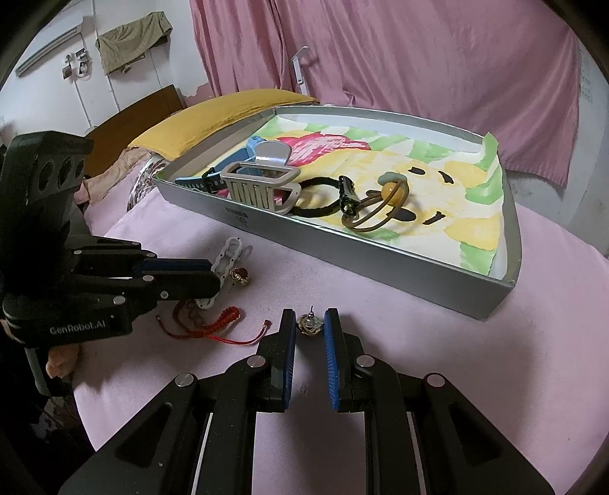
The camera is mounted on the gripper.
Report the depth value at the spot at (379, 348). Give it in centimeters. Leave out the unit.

11.4

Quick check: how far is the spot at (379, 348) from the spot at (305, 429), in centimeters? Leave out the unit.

5.7

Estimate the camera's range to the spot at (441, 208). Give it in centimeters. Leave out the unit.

16.9

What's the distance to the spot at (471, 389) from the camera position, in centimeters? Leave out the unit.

8.6

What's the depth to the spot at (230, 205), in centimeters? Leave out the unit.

15.9

